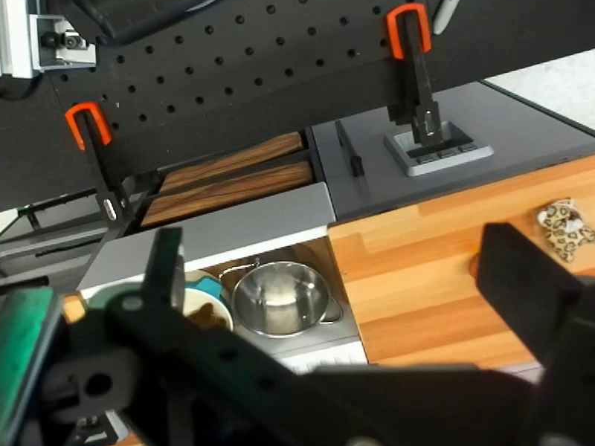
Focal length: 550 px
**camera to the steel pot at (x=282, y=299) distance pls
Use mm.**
766 mm.

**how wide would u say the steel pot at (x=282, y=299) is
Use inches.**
5.3 in.

